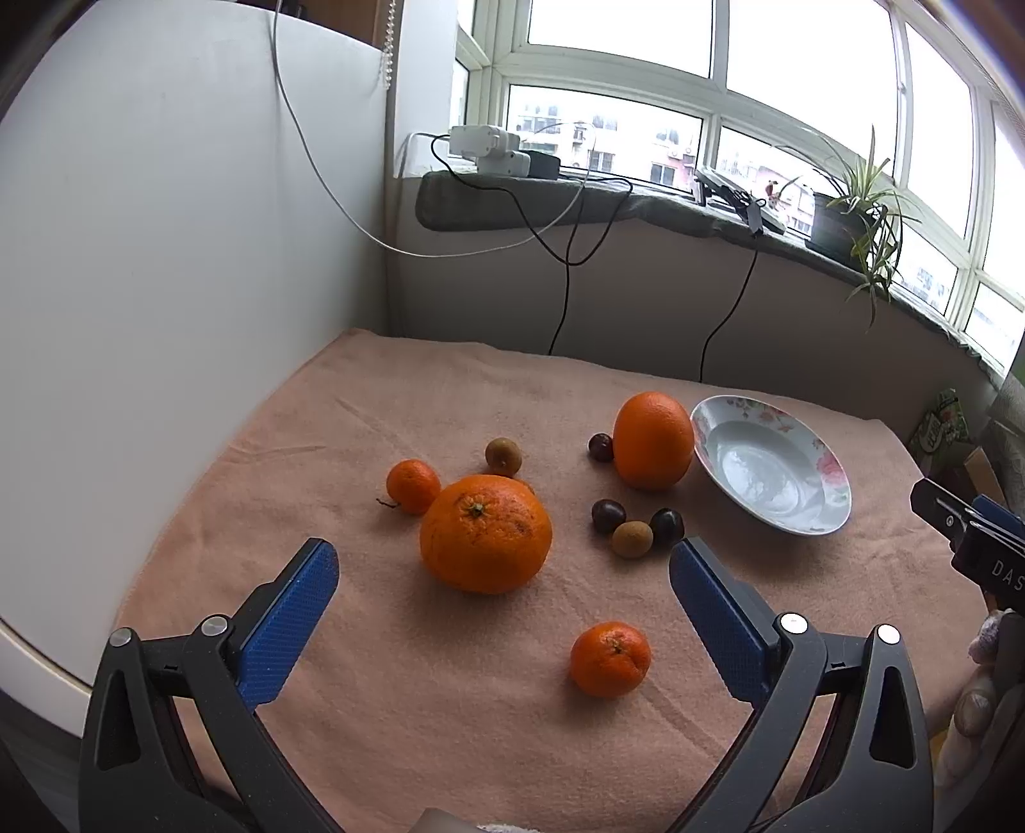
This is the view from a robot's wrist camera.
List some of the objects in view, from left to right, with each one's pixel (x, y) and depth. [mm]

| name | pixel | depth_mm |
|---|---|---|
| orange fruit | [412, 484] | 248 |
| large orange mandarin | [484, 534] | 195 |
| white power adapter | [494, 150] | 451 |
| black power adapter | [542, 165] | 494 |
| dark purple grape | [600, 447] | 313 |
| dark purple grape | [607, 514] | 253 |
| orange fruit | [610, 659] | 159 |
| large orange mandarin | [653, 439] | 265 |
| dark purple grape | [667, 525] | 243 |
| white floral plate | [764, 458] | 324 |

